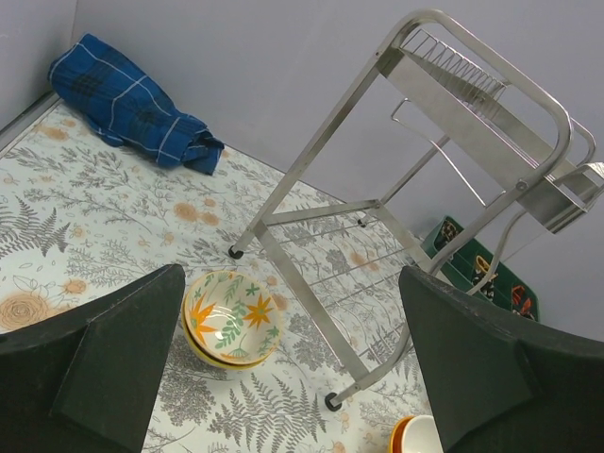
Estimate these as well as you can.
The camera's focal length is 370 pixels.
Is the white bowl at [420, 434] to the gripper's left or to its right? Answer: right
Along the approach direction, how far must the gripper still advance to reach the white bowl at [420, 434] (mm)? Spell it out. Answer: twenty-one millimetres
